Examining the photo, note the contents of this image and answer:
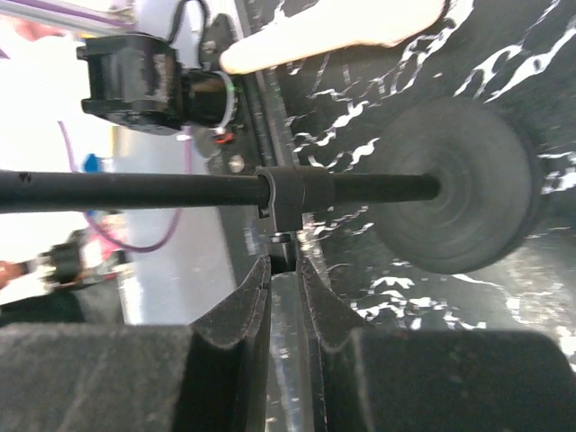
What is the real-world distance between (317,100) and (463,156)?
0.144 m

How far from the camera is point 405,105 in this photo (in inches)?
10.03

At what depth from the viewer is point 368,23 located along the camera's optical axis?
22.9 cm

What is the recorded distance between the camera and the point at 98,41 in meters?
0.302

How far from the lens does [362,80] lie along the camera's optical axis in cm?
27.9

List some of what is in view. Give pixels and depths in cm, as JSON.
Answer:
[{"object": "pole collar", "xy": [292, 193], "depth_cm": 14.4}]

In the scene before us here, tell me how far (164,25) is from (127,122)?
11.39 inches

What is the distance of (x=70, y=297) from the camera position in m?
0.958

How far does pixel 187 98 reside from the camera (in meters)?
0.355

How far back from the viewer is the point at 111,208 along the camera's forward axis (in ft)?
0.368

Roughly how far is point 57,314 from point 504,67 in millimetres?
1083

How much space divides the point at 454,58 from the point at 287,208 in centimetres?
16.8

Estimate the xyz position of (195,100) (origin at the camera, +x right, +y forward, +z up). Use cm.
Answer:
(-9.5, 36.1, 12.2)

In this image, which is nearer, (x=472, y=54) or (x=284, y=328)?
(x=472, y=54)

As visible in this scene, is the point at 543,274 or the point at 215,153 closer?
the point at 543,274

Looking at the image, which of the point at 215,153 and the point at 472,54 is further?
the point at 215,153

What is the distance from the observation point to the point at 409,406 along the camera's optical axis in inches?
1.17

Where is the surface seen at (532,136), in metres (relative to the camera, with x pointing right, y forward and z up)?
(0.139, 0.199, 0.048)
